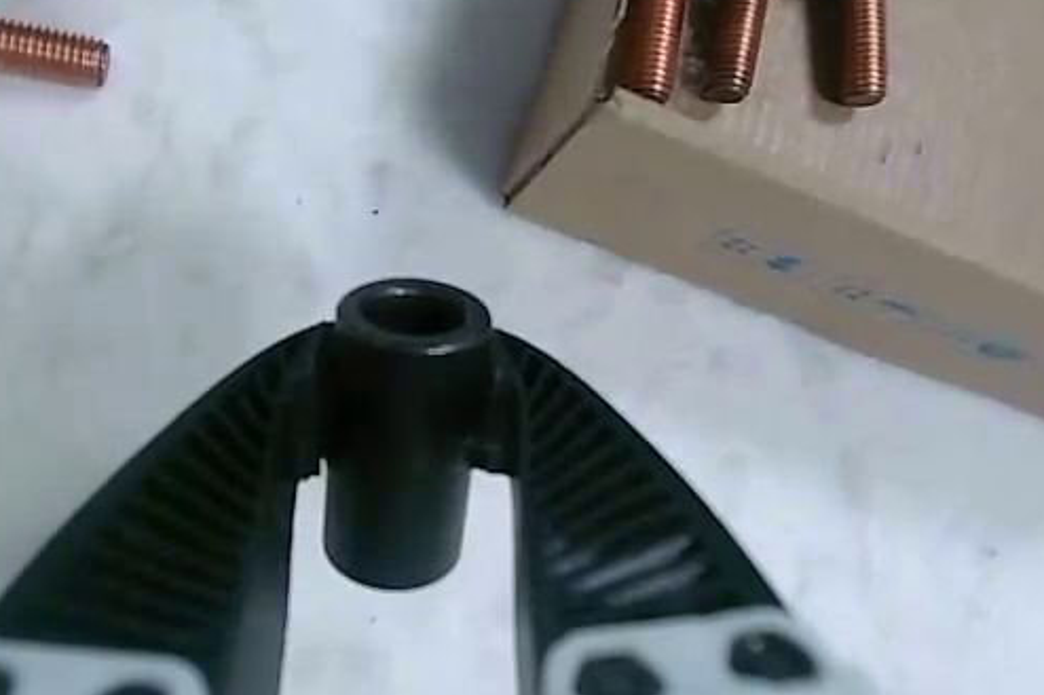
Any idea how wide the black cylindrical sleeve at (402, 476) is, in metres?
0.018
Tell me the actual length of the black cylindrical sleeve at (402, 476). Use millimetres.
42
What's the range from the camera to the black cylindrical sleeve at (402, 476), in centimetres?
12.3
